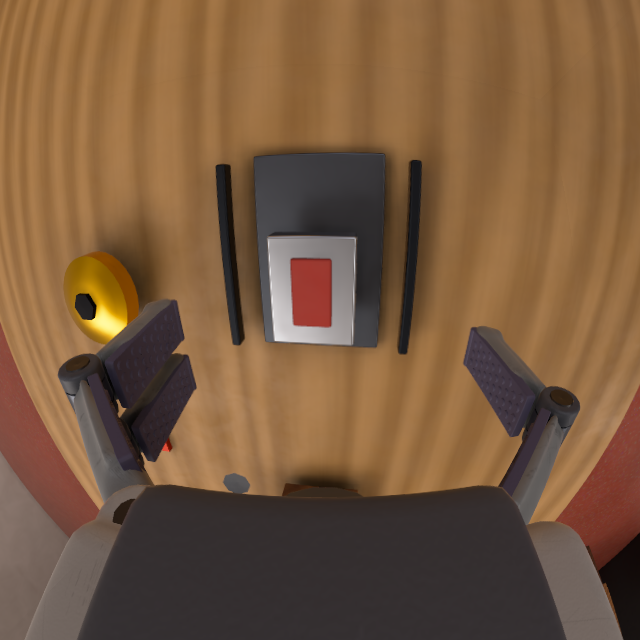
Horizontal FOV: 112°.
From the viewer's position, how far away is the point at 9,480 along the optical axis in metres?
2.535

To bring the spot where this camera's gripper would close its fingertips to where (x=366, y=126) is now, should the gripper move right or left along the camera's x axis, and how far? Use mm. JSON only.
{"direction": "right", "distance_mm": 32}

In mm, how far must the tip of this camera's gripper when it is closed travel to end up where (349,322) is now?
98

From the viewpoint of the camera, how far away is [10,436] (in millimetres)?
2162

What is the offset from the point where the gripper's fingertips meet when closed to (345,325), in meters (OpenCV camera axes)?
(0.015, -0.007, 0.097)

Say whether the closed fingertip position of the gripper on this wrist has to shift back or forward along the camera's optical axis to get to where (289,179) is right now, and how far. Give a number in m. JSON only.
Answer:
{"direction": "forward", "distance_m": 0.097}

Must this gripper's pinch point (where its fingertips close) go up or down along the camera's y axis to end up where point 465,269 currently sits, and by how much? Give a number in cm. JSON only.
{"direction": "up", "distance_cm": 5.2}

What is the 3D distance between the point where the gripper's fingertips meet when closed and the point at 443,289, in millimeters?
164

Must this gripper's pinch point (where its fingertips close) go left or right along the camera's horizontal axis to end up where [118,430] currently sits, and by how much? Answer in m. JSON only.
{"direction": "left", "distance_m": 0.046}

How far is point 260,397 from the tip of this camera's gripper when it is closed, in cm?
21.8

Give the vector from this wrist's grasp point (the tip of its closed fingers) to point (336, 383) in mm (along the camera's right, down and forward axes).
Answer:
(13, 50, 177)

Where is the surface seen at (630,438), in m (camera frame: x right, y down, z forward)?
(1.826, 0.697, 1.205)

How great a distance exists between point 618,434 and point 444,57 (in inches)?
81.05

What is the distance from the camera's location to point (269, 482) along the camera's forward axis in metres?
0.390

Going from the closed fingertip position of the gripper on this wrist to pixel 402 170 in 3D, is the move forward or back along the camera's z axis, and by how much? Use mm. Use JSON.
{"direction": "forward", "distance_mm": 91}

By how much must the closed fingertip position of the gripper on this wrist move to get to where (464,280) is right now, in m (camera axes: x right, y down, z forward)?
(0.117, -0.044, 0.119)

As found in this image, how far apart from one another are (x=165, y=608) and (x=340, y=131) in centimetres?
26.0

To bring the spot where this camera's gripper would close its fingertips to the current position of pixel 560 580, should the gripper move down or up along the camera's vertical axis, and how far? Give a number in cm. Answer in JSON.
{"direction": "down", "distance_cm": 2.3}

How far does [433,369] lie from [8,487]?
17.209 ft

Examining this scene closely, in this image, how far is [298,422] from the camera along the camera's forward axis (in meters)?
0.337
